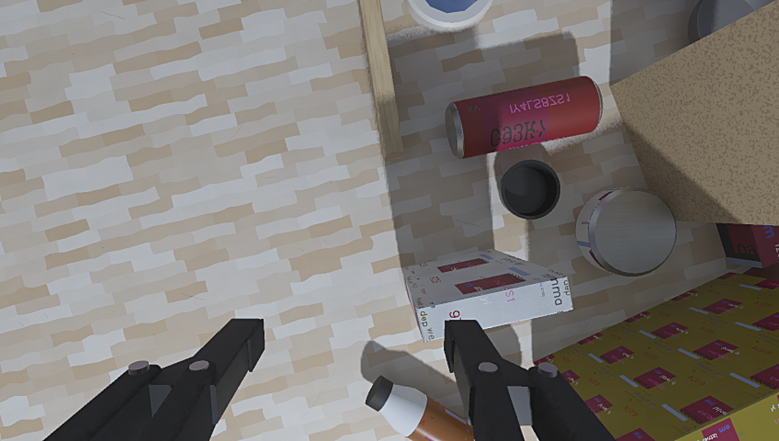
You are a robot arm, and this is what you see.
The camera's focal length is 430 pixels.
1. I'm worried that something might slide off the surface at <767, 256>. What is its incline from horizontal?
0 deg
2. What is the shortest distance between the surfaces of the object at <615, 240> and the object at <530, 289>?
84 millimeters
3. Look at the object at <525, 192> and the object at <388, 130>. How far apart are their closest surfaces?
99 millimeters
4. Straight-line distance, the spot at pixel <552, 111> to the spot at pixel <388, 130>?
146 millimeters
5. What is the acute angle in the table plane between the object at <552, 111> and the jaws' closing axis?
12 deg
